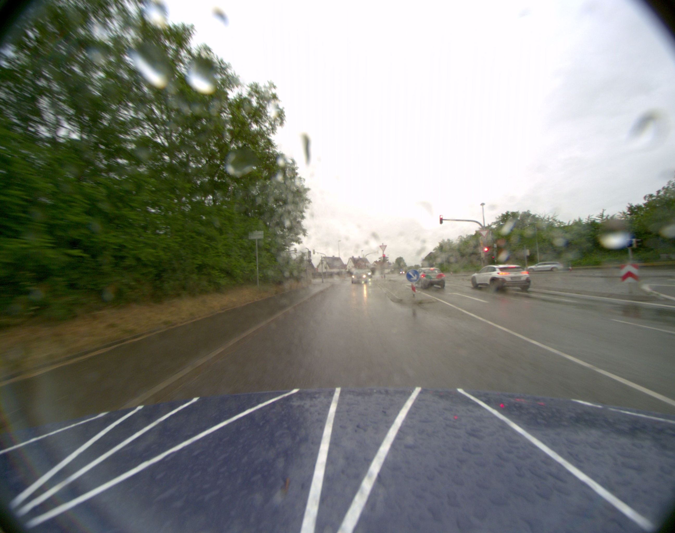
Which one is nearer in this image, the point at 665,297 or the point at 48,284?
the point at 48,284

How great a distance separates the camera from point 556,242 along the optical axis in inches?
1655

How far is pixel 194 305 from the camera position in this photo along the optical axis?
819 centimetres

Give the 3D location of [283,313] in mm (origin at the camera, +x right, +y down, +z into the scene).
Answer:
(-1982, 1590, 8555)

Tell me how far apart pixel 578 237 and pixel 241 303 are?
54.8m

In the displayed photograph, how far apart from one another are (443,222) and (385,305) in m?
16.4

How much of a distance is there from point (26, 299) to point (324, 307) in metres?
7.88

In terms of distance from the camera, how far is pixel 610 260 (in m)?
36.1

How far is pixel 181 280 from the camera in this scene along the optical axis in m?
7.76

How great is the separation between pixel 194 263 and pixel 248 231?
680cm

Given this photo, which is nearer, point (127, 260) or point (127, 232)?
point (127, 260)

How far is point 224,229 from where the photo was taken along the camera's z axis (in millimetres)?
11061

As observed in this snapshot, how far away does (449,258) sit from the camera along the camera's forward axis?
2399 inches

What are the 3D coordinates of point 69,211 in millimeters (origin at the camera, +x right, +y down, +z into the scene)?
(-5353, -1138, 4719)

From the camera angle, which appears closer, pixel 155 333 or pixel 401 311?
pixel 155 333

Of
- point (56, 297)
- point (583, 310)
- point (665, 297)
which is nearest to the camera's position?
point (56, 297)

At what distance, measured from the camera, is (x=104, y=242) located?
5.56 meters

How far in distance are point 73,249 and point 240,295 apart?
20.7ft

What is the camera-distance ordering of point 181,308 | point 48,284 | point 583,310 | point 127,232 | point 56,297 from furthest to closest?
point 583,310
point 181,308
point 127,232
point 48,284
point 56,297

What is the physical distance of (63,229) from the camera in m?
4.85

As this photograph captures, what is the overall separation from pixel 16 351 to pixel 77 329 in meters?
1.00

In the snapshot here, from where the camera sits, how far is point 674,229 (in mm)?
30275

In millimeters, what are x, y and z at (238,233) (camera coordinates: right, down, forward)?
(-5040, -1801, 11873)
